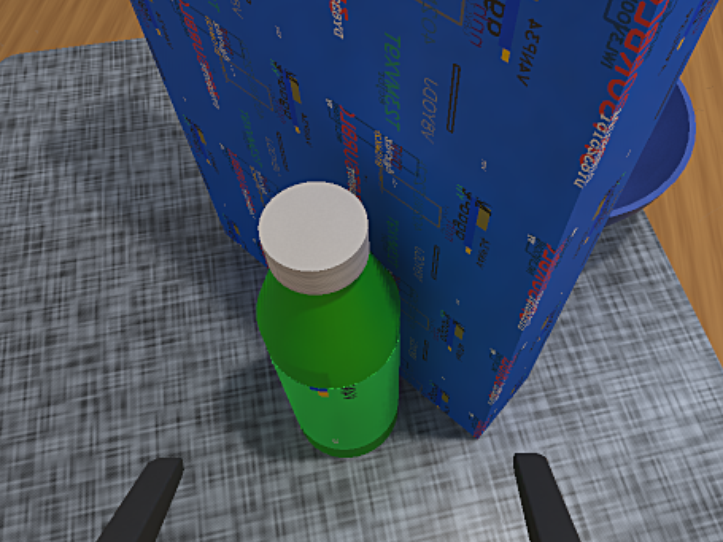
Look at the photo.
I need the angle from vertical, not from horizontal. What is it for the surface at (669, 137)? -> about 22°
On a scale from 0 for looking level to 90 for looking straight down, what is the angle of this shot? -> about 59°
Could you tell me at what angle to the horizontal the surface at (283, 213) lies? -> about 0°
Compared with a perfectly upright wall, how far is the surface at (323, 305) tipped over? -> about 20°
